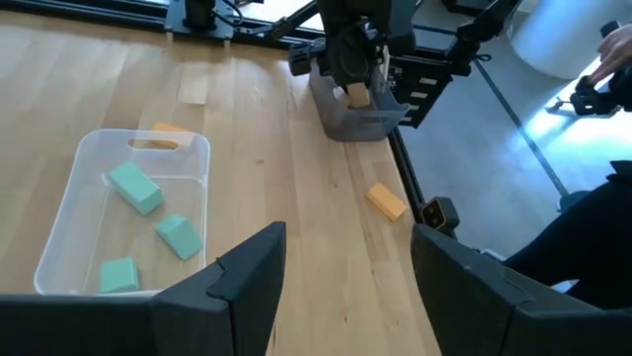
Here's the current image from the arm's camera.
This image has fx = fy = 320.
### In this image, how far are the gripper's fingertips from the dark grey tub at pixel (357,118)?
The fingertips are 448 mm from the dark grey tub at pixel (357,118).

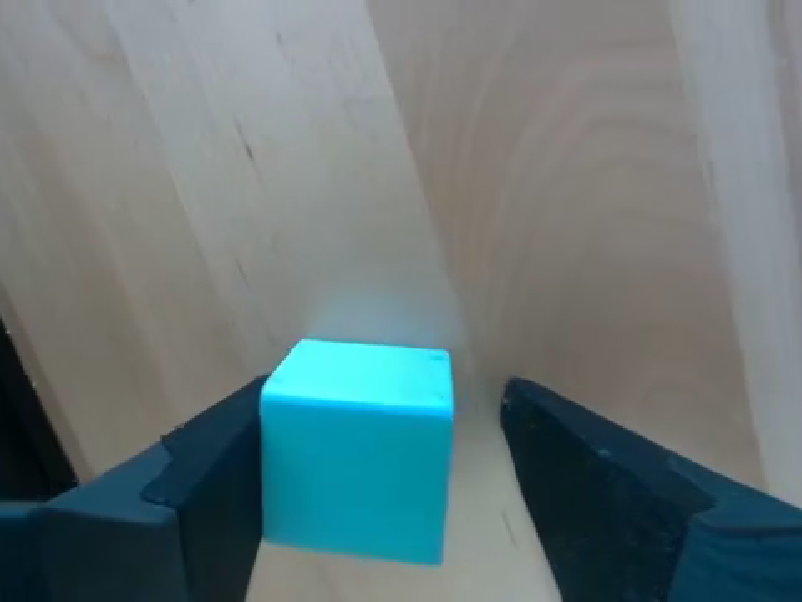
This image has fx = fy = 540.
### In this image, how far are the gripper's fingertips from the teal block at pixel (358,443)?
The fingertips are 30 mm from the teal block at pixel (358,443).

